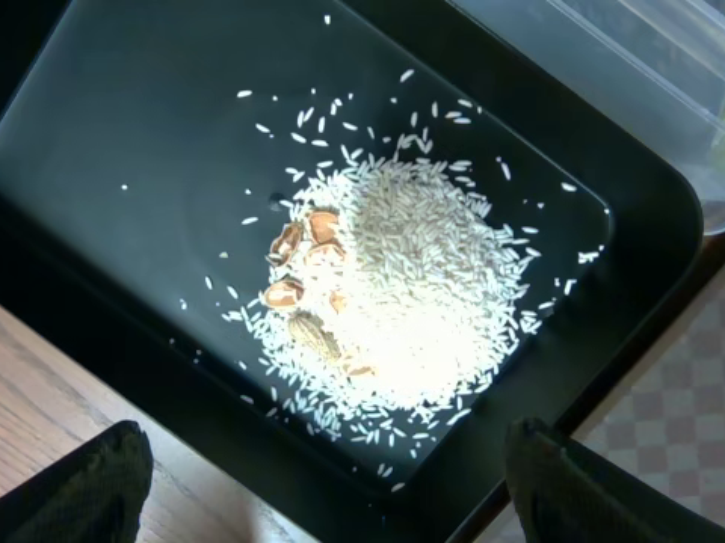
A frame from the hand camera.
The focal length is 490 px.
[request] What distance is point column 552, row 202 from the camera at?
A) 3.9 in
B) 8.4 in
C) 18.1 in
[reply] B
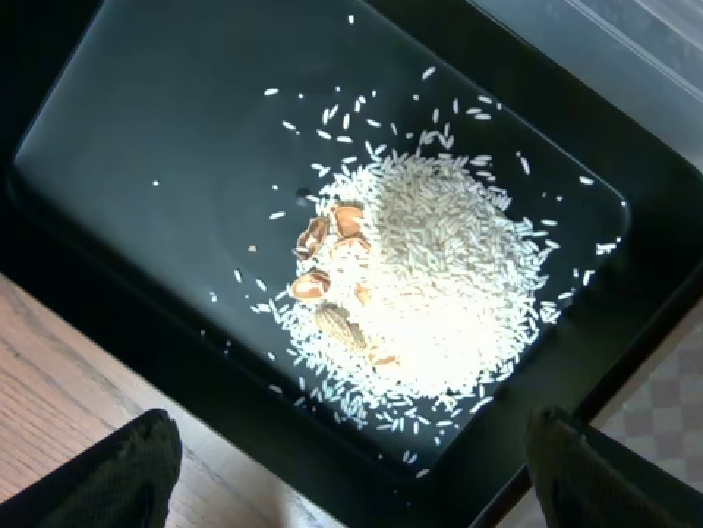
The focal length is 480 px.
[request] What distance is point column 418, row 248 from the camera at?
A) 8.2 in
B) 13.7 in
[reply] A
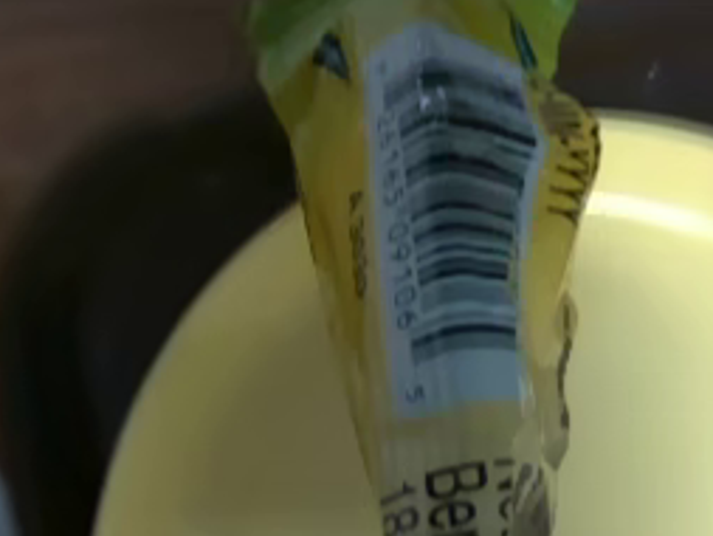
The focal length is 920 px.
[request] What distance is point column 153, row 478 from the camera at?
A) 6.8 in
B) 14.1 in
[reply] A
